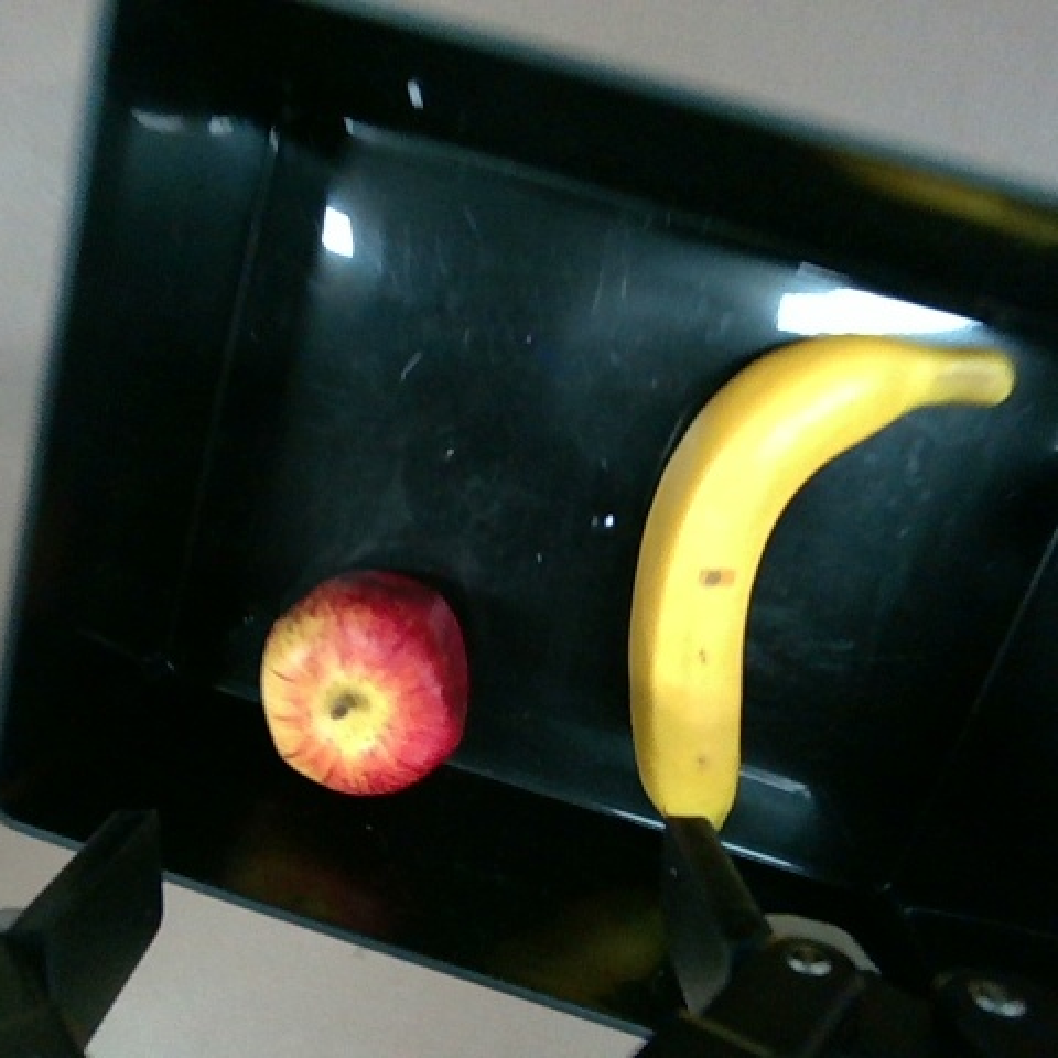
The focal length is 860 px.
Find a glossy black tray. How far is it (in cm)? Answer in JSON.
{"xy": [411, 292], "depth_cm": 30.0}
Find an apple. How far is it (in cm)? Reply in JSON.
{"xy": [362, 660], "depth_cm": 26.4}
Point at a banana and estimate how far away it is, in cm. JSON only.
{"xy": [818, 395], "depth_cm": 25.5}
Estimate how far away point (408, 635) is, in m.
0.269
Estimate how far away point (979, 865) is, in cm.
29.4
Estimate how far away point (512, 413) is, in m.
0.305
